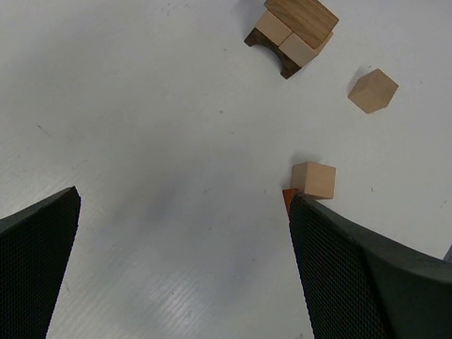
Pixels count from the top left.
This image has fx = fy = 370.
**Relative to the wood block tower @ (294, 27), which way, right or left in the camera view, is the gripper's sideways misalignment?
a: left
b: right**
a

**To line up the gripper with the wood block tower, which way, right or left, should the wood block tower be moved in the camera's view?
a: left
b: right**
a

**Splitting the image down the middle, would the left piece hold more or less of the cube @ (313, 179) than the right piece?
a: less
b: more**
a

